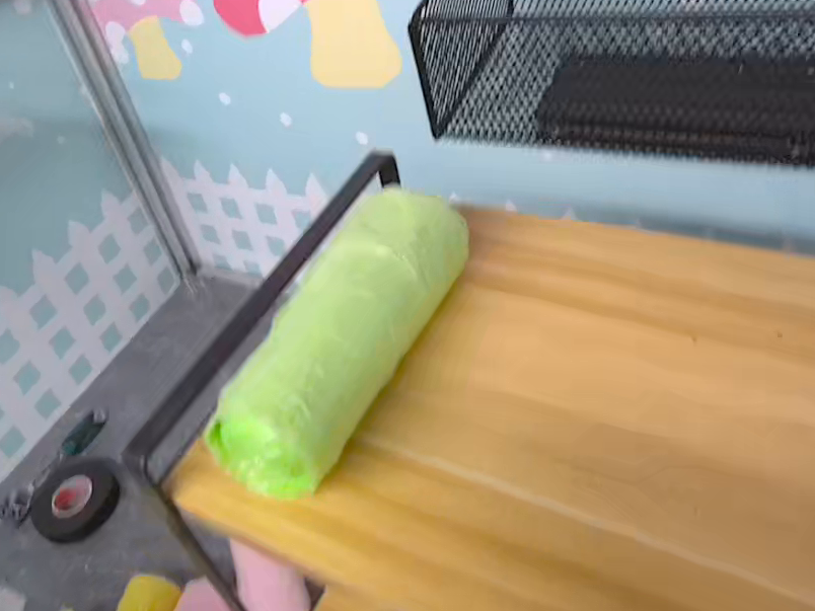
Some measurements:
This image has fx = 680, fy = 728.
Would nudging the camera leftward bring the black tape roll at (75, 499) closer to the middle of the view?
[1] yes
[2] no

[1]

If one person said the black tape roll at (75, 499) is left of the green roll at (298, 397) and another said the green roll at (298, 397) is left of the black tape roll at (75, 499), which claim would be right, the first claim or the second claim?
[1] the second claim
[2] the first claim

[2]

